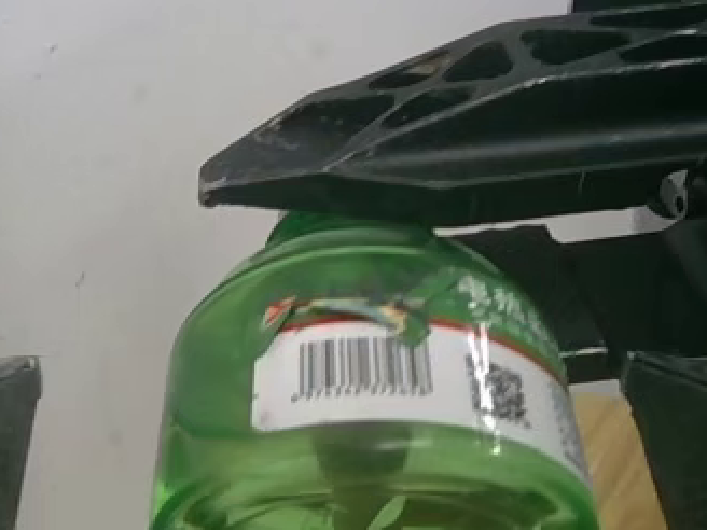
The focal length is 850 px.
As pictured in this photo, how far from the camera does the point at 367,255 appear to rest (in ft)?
0.293

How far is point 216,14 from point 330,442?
0.684ft

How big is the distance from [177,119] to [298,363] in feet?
0.597

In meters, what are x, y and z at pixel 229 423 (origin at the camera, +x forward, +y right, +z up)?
(0.077, -0.011, -0.014)

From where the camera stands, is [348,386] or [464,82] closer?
[348,386]

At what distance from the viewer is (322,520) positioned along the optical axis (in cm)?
8.0

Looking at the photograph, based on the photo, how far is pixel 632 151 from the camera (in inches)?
3.97

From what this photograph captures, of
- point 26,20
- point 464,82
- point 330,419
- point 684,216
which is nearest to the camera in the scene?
point 330,419

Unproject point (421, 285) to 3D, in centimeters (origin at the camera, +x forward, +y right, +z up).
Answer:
(8.7, 0.7, -0.2)

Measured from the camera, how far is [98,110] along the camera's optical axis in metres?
0.222

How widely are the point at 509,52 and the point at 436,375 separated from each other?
0.044 metres

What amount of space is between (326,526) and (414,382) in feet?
0.055

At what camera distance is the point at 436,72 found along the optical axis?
0.107 m

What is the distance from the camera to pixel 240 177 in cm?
9.8

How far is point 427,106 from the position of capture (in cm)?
10.3

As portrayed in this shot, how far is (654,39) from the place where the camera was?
10.2cm

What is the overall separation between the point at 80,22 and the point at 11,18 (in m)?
0.021

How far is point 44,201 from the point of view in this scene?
8.24 inches

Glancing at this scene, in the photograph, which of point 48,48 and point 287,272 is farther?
point 48,48

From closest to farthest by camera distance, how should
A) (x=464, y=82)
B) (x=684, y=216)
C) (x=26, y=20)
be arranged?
(x=464, y=82) < (x=684, y=216) < (x=26, y=20)

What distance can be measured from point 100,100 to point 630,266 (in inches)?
5.67

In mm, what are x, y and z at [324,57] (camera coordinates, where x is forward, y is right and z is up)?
(310, -11, 73)
